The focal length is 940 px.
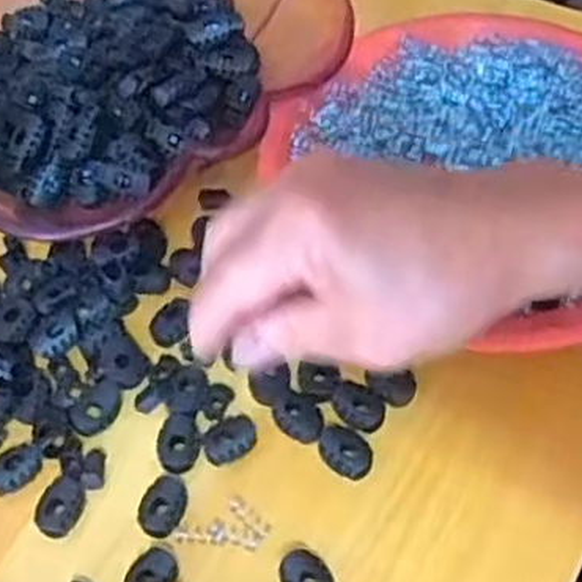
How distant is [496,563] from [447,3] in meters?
0.336

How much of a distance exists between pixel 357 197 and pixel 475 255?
0.129 feet

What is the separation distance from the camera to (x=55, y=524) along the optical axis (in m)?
0.362

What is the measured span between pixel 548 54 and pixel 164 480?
26.8cm

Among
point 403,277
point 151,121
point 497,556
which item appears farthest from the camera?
point 151,121

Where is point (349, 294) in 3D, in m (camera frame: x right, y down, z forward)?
(0.018, 0.001, 0.290)

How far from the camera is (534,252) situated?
288mm

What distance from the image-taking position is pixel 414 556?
356 millimetres

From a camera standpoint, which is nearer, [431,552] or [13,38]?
[431,552]

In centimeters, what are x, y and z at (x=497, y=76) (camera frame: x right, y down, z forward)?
(9.8, -10.2, 45.0)

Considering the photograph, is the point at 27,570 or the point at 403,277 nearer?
the point at 403,277

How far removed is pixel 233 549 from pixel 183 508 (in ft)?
0.082

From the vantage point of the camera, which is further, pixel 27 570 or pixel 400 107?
pixel 400 107

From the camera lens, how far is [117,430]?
1.253ft

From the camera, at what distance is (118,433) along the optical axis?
1.250ft

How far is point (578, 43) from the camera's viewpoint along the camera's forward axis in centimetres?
47.2

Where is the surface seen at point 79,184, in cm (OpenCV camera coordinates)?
(-9.6, -4.8, 42.4)

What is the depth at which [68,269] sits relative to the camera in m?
0.418

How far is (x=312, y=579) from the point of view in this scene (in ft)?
1.127

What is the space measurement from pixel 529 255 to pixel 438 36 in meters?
0.221

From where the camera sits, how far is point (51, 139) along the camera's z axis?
1.386ft

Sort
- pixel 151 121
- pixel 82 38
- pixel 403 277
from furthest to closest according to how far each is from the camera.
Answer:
pixel 82 38, pixel 151 121, pixel 403 277

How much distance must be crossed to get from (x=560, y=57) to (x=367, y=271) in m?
0.223
